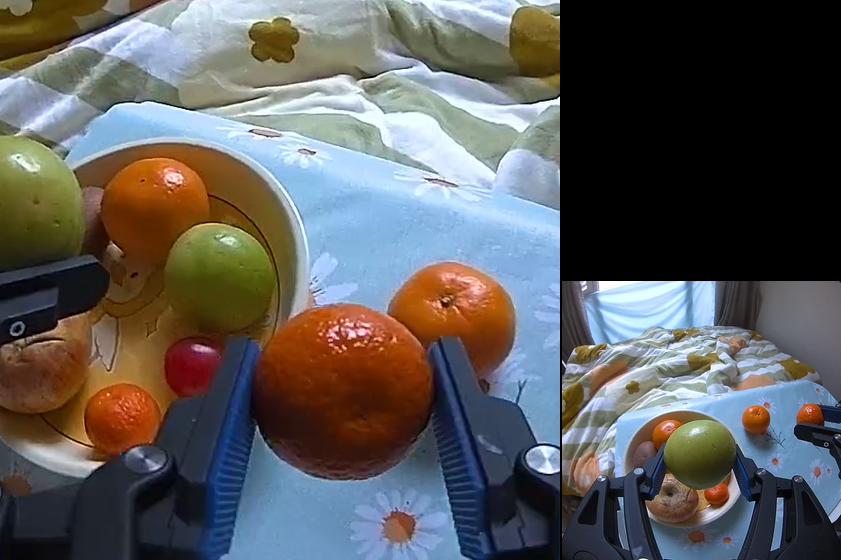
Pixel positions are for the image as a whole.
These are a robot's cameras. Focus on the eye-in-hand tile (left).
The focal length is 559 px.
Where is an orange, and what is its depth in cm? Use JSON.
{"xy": [342, 391], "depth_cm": 10.1}
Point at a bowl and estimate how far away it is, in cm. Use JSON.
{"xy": [283, 203], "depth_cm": 28.4}
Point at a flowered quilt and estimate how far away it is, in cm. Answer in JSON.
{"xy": [428, 21], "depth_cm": 67.0}
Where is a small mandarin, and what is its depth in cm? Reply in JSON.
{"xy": [123, 419], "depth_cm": 22.1}
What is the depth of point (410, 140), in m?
0.554
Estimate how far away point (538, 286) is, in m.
0.282
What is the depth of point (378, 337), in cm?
10.6
